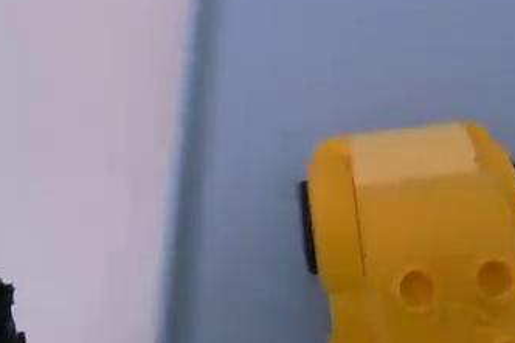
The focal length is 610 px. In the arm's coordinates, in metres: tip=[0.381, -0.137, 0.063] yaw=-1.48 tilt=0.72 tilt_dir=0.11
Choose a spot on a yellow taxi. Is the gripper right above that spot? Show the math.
Yellow taxi: pixel (435, 281)
Spot straight below the gripper: (315, 286)
Offset right in the image ≈ 0.026 m
Offset up in the image ≈ 0.002 m
Image right, in the arm's axes = (cos(yaw), sin(yaw)) = (cos(-1.48), sin(-1.48)) = (0.091, -0.996)
Image up, in the arm's axes = (-sin(yaw), cos(yaw)) = (0.996, 0.091)
Move = offset right · image right + offset up · image up = 0.026 · (0.091, -0.996) + 0.002 · (0.996, 0.091) = (0.004, -0.026) m
Target = tip + move = (0.381, -0.137) + (0.004, -0.026) = (0.385, -0.163) m
Length of the move = √(0.004² + (-0.026)²) = 0.026 m
Lined up (within 0.02 m)? 0.026 ≥ 0.02, so no
